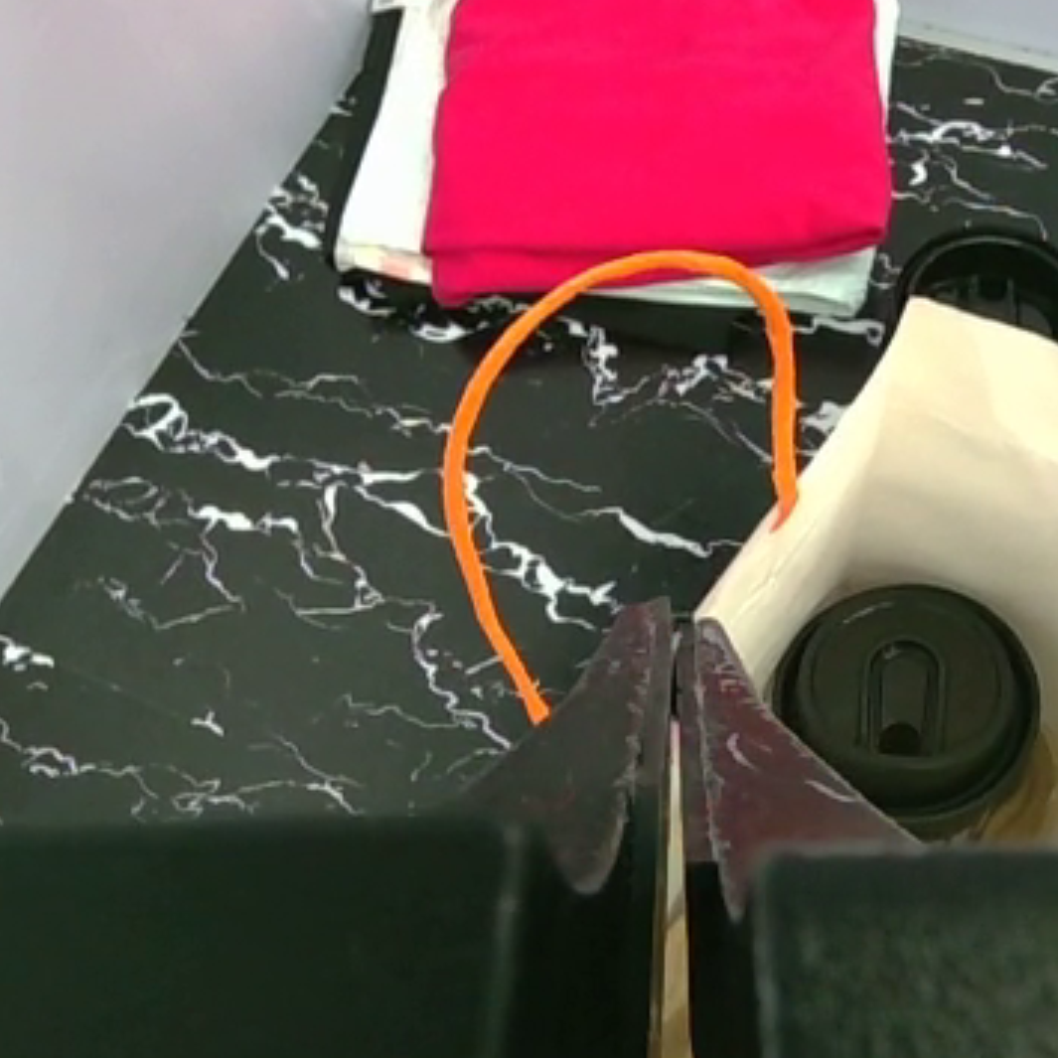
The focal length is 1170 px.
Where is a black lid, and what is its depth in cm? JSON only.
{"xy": [910, 689], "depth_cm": 38.7}
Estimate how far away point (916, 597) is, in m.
0.40
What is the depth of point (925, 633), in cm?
39.4
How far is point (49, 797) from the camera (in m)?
0.52
